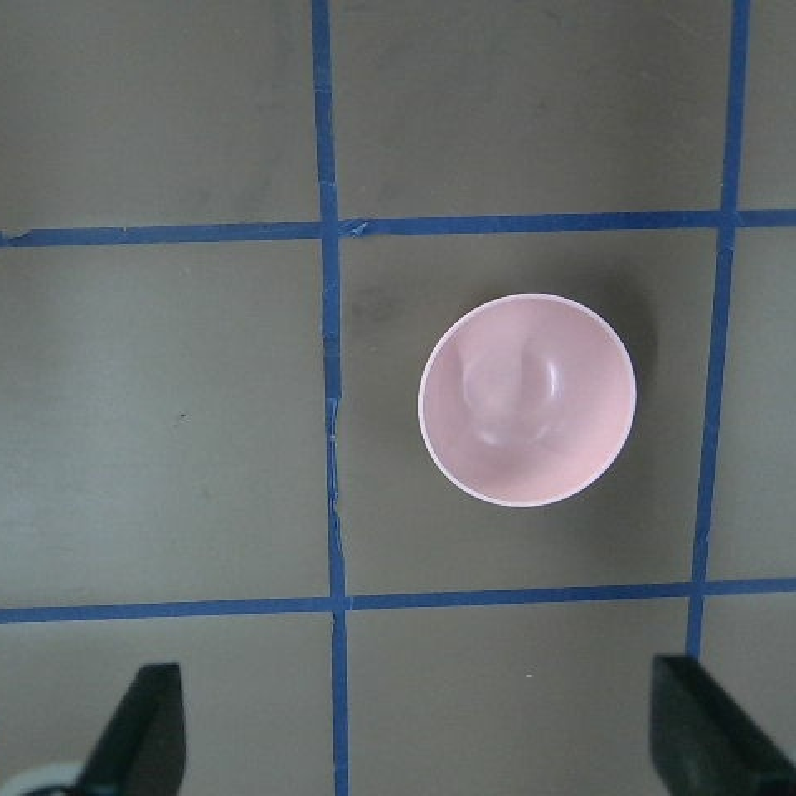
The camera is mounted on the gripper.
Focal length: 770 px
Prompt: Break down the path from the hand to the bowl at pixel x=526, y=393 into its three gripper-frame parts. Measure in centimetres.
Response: 8.9 centimeters right, 3.0 centimeters up, 31.4 centimeters forward

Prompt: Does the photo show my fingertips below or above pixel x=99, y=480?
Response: below

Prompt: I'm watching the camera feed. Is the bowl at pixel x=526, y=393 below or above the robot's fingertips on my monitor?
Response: above

